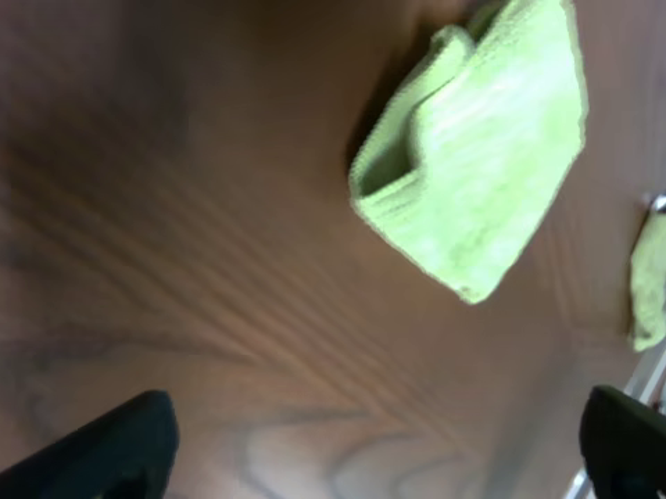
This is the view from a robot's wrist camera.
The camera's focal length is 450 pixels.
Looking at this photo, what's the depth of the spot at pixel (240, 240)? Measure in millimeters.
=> 196 mm
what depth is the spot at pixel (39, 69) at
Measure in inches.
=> 5.3 in
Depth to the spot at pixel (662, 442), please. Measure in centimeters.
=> 6.4 cm
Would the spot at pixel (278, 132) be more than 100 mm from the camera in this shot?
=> Yes
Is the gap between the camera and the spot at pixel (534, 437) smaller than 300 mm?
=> No
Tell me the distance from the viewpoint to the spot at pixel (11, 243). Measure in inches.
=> 5.7 in
